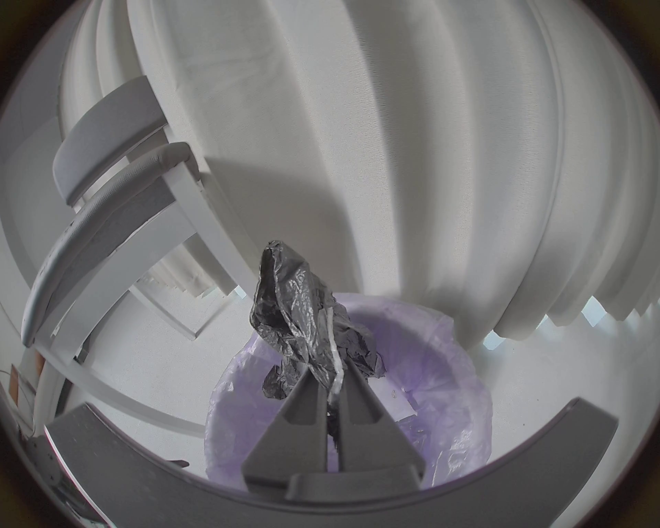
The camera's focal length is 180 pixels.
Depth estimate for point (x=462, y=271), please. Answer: 23.4 cm
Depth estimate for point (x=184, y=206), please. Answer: 14.2 cm
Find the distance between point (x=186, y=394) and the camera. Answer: 37.6 cm
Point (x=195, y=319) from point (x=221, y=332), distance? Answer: 20.8 cm
